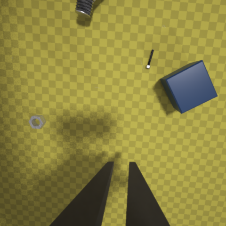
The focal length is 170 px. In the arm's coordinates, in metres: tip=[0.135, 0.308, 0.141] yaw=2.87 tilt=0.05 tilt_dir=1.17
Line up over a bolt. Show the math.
Bolt: at (150, 59)
Going straight down, the gripper lands at: (125, 136)
Offset right in the image ≈ 0.029 m
Offset up in the image ≈ 0.096 m
Image right, in the arm's axes = (cos(yaw), sin(yaw)) = (cos(2.87), sin(2.87)) = (-0.963, 0.268)
Image up, in the arm's axes = (-sin(yaw), cos(yaw)) = (-0.268, -0.963)
Move = offset right · image right + offset up · image up = 0.029 · (-0.963, 0.268) + 0.096 · (-0.268, -0.963) = (-0.054, -0.085) m
New position = tip + move = (0.135, 0.308) + (-0.054, -0.085) = (0.081, 0.223) m
Length of the move = √((-0.054)² + (-0.085)²) = 0.101 m
Lined up before moving (within 0.02 m)? 0.101 ≥ 0.02, so no
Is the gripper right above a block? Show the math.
Block: at (188, 86)
Going straight down, the gripper lands at: (125, 136)
Offset right in the image ≈ 0.065 m
Offset up in the image ≈ 0.067 m
Image right, in the arm's axes = (cos(yaw), sin(yaw)) = (cos(2.87), sin(2.87)) = (-0.963, 0.268)
Image up, in the arm's axes = (-sin(yaw), cos(yaw)) = (-0.268, -0.963)
Move = offset right · image right + offset up · image up = 0.065 · (-0.963, 0.268) + 0.067 · (-0.268, -0.963) = (-0.081, -0.047) m
New position = tip + move = (0.135, 0.308) + (-0.081, -0.047) = (0.054, 0.261) m
Length of the move = √((-0.081)² + (-0.047)²) = 0.094 m
Lined up (within 0.02 m)? 0.094 ≥ 0.02, so no
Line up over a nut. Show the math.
Nut: at (34, 122)
Going straight down, the gripper lands at: (125, 136)
Offset right in the image ≈ -0.118 m
Offset up in the image ≈ 0.018 m
Image right, in the arm's axes = (cos(yaw), sin(yaw)) = (cos(2.87), sin(2.87)) = (-0.963, 0.268)
Image up, in the arm's axes = (-sin(yaw), cos(yaw)) = (-0.268, -0.963)
Move = offset right · image right + offset up · image up = -0.118 · (-0.963, 0.268) + 0.018 · (-0.268, -0.963) = (0.109, -0.049) m
New position = tip + move = (0.135, 0.308) + (0.109, -0.049) = (0.244, 0.259) m
Length of the move = √(0.109² + (-0.049)²) = 0.120 m
Lined up before moving (within 0.02 m)? 0.120 ≥ 0.02, so no
